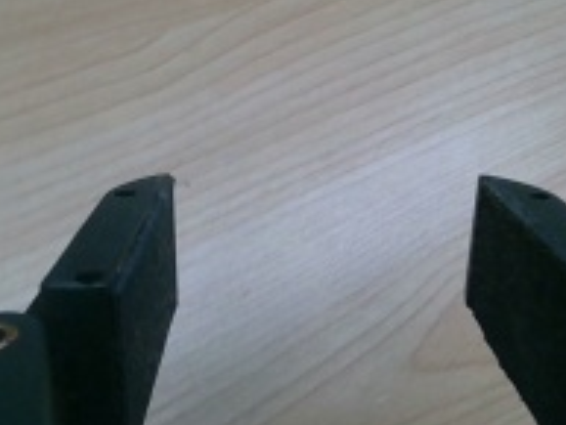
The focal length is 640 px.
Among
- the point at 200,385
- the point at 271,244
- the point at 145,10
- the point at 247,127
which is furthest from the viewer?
the point at 145,10

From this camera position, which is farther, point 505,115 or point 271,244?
point 505,115

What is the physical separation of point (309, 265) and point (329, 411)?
0.124 feet

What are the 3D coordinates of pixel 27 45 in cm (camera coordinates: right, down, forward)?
(-8.3, -5.5, 20.3)

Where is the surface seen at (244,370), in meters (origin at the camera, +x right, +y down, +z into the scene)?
(-0.009, 0.038, 0.153)

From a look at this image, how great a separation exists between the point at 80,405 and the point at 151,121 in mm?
126

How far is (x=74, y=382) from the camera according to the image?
0.07m

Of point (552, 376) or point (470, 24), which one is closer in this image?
point (552, 376)

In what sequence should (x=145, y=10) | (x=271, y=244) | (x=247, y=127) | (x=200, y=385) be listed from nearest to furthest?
(x=200, y=385) → (x=271, y=244) → (x=247, y=127) → (x=145, y=10)

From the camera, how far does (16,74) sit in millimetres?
197

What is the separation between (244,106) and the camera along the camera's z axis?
0.639 ft

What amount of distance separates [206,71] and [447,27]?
0.08 m

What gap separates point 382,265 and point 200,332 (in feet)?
0.17

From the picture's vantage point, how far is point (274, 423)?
0.483 ft

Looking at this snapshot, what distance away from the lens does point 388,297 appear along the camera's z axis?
165mm

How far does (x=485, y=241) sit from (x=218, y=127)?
0.11 m

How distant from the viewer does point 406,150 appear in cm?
18.9

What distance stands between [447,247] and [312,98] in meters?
0.06

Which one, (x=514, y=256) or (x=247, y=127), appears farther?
(x=247, y=127)

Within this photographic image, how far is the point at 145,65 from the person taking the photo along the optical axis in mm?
201

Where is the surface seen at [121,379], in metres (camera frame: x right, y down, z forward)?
(-0.019, 0.020, 0.075)

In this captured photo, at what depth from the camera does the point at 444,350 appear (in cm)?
15.9

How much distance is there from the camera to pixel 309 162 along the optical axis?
185 mm
